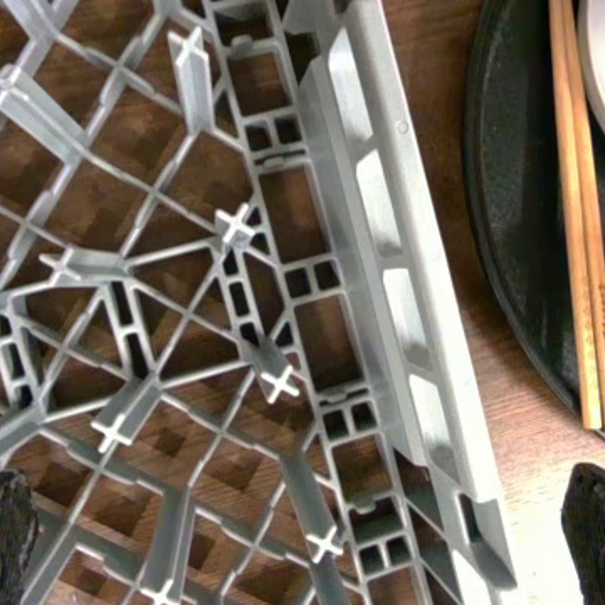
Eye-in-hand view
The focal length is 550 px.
Query: How far must the arm move sideways so the gripper is aligned with the rack lattice at (101, 303), in millimetres? Reply in plain English.
Result: 91 mm to the left or so.
Query: Given the gripper's current pointing direction, how far ahead of the fingertips is the rack lattice at (101, 303), in millimetres? Reply in plain English.
Result: 149 mm more.
